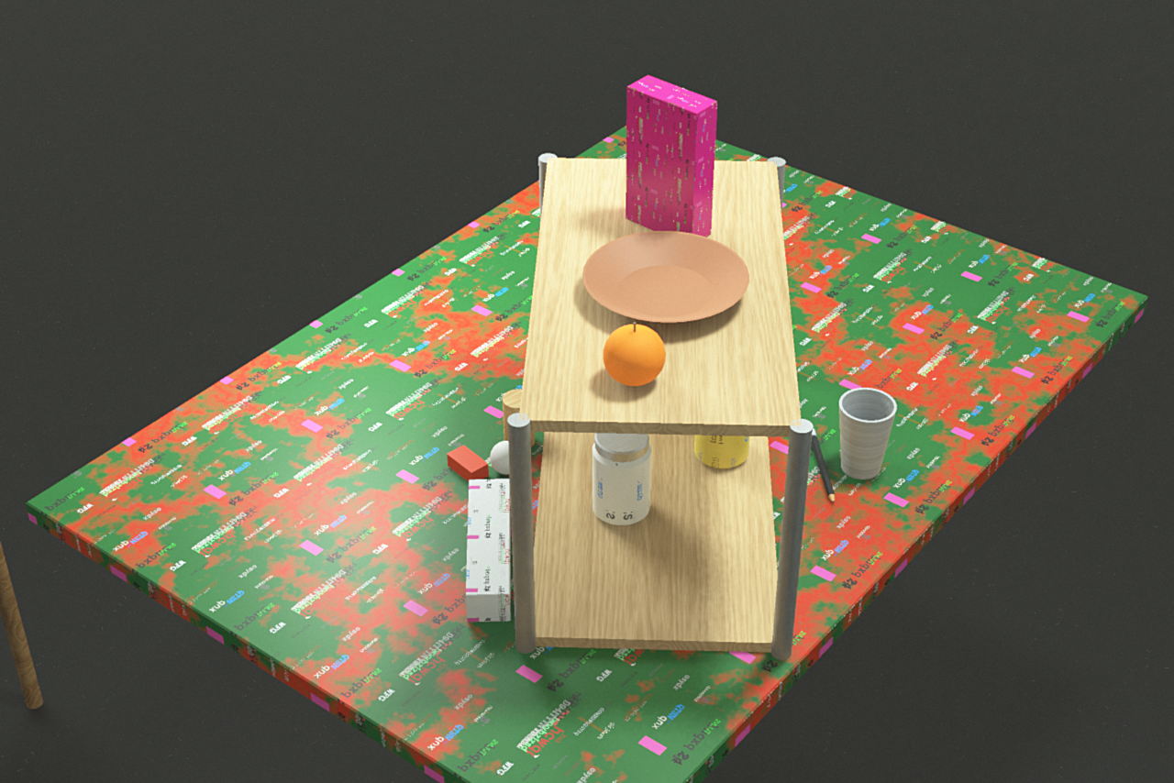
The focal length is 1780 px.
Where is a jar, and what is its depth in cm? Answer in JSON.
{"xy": [621, 477], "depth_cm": 197.9}
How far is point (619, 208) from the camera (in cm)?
202.7
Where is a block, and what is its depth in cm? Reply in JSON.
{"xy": [468, 464], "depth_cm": 211.2}
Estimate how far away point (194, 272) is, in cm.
415.9
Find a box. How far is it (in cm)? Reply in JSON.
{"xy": [670, 158], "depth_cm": 191.6}
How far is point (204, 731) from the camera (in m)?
3.018
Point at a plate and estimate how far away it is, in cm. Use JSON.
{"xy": [666, 276], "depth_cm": 190.6}
